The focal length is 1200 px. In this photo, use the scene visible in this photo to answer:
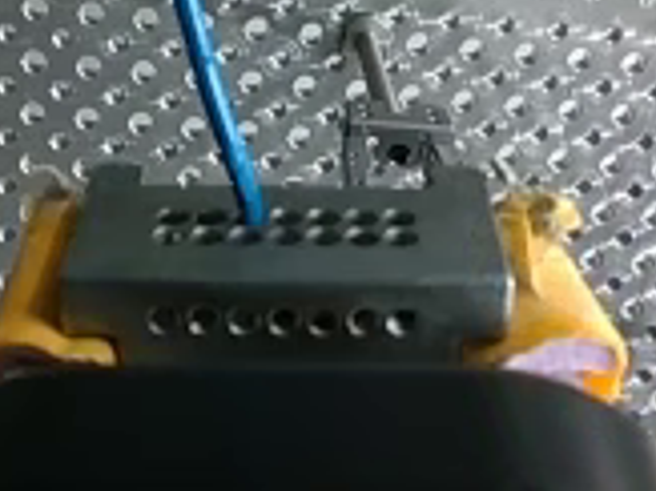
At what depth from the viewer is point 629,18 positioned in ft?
1.441

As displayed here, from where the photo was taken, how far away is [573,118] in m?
0.454

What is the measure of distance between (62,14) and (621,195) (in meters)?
0.222

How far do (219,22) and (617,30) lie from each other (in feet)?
0.479

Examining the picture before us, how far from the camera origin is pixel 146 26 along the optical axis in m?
0.432

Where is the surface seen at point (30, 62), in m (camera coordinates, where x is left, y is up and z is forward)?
(0.110, 0.067, 0.436)

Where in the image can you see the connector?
(275, 255)

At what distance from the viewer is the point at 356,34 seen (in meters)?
0.430

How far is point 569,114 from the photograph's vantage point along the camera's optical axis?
457 mm

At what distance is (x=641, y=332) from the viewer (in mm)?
495

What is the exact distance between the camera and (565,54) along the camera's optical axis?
44.3 cm

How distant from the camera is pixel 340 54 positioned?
441 mm

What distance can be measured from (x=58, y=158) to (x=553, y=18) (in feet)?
0.627

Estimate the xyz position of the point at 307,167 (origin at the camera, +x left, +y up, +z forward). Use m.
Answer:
(0.008, 0.030, 0.457)
